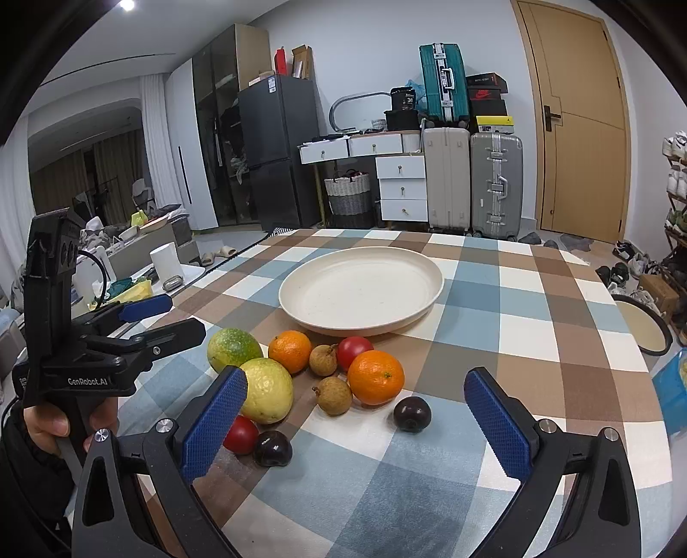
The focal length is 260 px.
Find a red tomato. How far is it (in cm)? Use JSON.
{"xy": [349, 347], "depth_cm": 22.3}
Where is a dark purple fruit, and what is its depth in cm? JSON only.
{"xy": [411, 413], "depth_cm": 16.7}
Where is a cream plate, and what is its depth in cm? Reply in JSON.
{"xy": [368, 289], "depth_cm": 35.2}
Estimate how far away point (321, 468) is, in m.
0.15
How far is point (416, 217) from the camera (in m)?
1.93
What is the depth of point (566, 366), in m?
0.19
